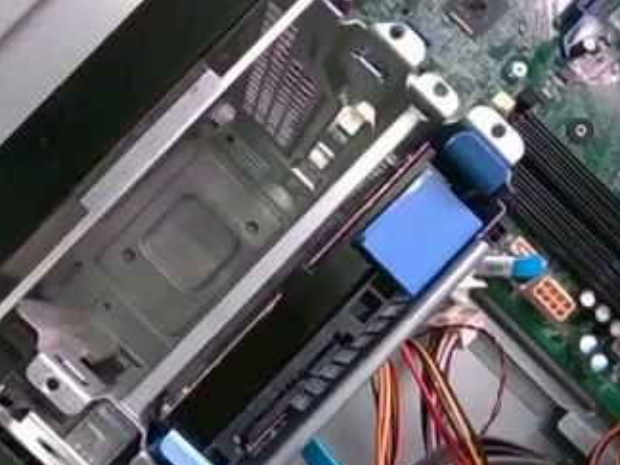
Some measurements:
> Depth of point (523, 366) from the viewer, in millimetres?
It's roughly 359 millimetres from the lens.
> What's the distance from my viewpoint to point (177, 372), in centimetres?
19.3 centimetres.
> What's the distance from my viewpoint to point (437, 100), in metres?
Roughly 0.205 metres.
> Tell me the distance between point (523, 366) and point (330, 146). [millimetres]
The distance is about 148 millimetres.
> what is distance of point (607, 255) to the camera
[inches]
14.0 inches from the camera.
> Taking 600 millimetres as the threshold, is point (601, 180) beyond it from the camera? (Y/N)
N
